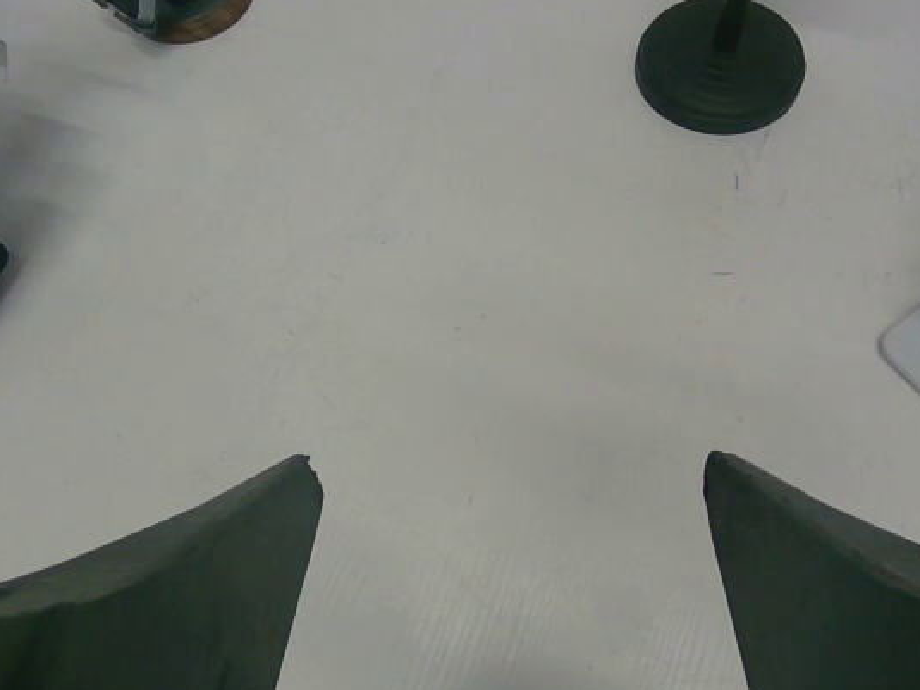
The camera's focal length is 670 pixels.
- Gust hitting the black stand at pixel (719,67) on its outward-facing side: would it move left or right in the photo?
A. left B. right
- A
- If someone blew on the black stand at pixel (719,67) from the side facing away from the middle of the photo, which way would it drift in the image, right or left?
A. right B. left
- B
